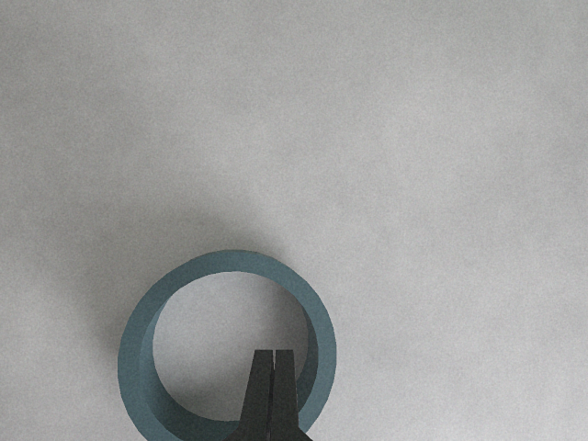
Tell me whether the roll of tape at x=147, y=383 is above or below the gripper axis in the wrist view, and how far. down by 1.0 in
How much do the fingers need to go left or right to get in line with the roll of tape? left by 2.2 in
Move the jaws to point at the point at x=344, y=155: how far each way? right by 1.3 in; up by 1.9 in
